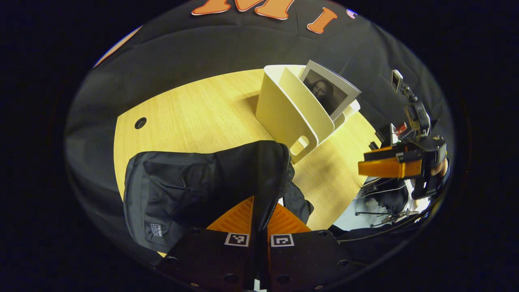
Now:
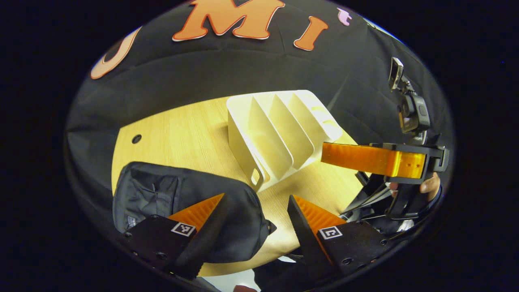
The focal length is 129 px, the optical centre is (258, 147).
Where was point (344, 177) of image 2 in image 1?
[360, 145]
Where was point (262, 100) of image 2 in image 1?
[294, 70]
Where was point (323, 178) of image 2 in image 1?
[345, 147]
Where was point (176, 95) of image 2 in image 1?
[185, 70]
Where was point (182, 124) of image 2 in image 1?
[195, 99]
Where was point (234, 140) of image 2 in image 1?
[269, 109]
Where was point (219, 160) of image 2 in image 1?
[250, 133]
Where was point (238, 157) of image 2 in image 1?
[271, 128]
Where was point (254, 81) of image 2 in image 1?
[266, 57]
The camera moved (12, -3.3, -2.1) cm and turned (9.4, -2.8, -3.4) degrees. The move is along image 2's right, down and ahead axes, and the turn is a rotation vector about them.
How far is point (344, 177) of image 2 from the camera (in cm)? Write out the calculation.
Match in image 1: (360, 145)
Lens distortion: too large to triangulate
Estimated depth ≈ 42.8 cm
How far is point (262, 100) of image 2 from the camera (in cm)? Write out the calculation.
Match in image 1: (294, 70)
Lens distortion: too large to triangulate
Estimated depth ≈ 38.2 cm
